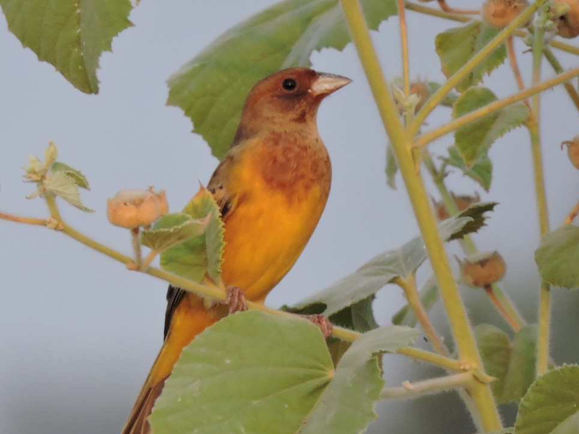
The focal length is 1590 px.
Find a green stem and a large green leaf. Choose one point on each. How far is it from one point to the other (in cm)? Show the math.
Green stem: at (541, 204), depth ≈ 53.2 cm
Large green leaf: at (391, 264), depth ≈ 56.7 cm
Offset in the image plane ≈ 5.3 cm
Depth offset = 56.7 - 53.2 = 3.5 cm
Straight-line distance = √(offset in the image plane² + depth offset²) = √(5.3² + 3.5²) = 6.4 cm
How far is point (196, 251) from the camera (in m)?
0.487
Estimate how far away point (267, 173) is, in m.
0.691
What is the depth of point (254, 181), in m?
0.684
